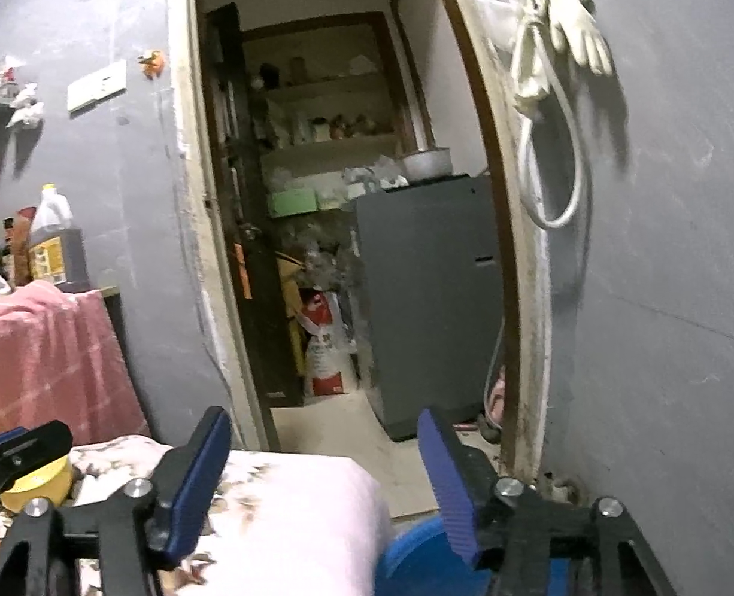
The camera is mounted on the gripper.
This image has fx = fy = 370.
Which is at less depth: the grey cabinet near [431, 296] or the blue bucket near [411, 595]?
The nearer one is the blue bucket.
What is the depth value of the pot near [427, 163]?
Around 124 cm.
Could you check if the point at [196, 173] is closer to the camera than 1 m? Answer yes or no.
Yes.
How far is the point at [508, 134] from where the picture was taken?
That's 75 cm.
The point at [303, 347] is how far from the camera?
Somewhere near 173 cm.
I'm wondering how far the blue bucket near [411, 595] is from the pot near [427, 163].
I get 123 cm.
